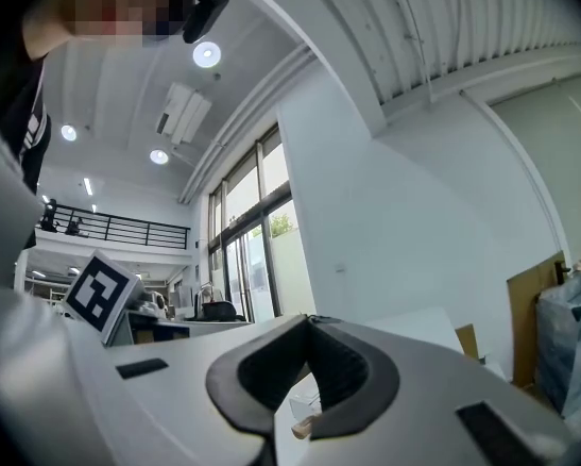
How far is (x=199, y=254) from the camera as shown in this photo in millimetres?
4295

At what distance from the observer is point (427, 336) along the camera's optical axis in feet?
1.59

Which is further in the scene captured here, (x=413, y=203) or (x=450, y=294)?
(x=413, y=203)

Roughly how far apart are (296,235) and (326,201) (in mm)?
788

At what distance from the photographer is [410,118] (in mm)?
1135

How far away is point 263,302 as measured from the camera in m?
2.63

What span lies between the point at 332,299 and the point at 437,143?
176.9 cm

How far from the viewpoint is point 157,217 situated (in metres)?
4.66

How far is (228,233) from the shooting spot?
11.978 feet

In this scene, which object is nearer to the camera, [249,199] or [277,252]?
[277,252]

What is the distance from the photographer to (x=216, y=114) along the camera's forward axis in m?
3.53

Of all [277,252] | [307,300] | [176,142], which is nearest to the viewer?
[307,300]

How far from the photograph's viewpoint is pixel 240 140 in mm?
3555

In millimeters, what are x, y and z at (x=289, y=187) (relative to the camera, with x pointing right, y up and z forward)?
(-22, 709, 2476)

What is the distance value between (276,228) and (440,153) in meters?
2.33

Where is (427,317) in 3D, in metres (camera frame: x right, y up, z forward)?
(0.787, -0.497, 0.674)

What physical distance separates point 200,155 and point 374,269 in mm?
5733

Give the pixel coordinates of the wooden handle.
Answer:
[303,427]
